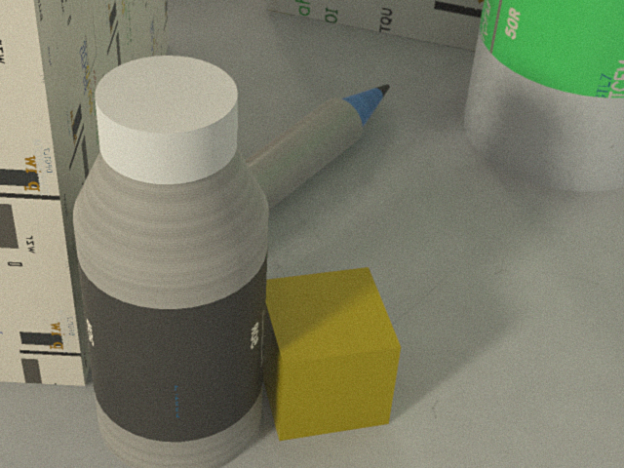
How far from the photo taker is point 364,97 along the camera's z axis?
38.7 centimetres

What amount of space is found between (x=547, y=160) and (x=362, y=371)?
0.444ft

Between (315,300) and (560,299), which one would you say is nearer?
(315,300)

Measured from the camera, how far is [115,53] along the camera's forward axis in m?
0.312

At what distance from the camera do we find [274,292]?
0.922ft

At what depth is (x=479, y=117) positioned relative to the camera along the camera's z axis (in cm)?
38.4

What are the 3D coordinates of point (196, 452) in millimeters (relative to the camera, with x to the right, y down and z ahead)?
(-30, 56, 265)

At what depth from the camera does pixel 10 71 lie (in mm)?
225

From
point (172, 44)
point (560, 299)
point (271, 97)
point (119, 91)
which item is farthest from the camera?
point (172, 44)

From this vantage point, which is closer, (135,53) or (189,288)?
(189,288)

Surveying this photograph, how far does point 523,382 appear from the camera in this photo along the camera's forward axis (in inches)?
11.92

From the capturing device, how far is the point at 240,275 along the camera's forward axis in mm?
234

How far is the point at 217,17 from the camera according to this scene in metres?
0.456

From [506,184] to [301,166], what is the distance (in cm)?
7.7

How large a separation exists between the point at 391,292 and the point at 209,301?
0.108m

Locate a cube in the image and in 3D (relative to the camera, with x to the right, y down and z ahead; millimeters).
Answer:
(328, 353), at (4, 30, 265)

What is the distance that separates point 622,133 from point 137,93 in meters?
0.201

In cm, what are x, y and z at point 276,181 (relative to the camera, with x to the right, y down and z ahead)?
(-1.2, -1.7, 34.6)
